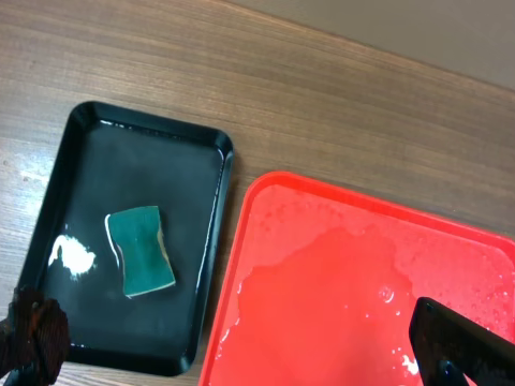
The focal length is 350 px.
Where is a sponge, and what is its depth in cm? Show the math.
Position in the image: (133, 224)
Endpoints: (129, 209), (150, 291)
Size in the image = √((150 - 129)² + (291 - 209)²) = 85 px
Actual size ≈ 9.0 cm
Depth = focal length · actual size / size in the image = 350 · 9.0 / 85 = 37.1 cm
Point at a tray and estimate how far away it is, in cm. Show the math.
Position in the image: (141, 160)
Endpoints: (98, 365), (147, 114)
Size in the image = √((147 - 98)² + (365 - 114)²) = 256 px
Actual size ≈ 27.7 cm
Depth = focal length · actual size / size in the image = 350 · 27.7 / 256 = 37.9 cm
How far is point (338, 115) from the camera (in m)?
0.48
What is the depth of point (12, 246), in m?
0.38
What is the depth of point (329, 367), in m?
0.41
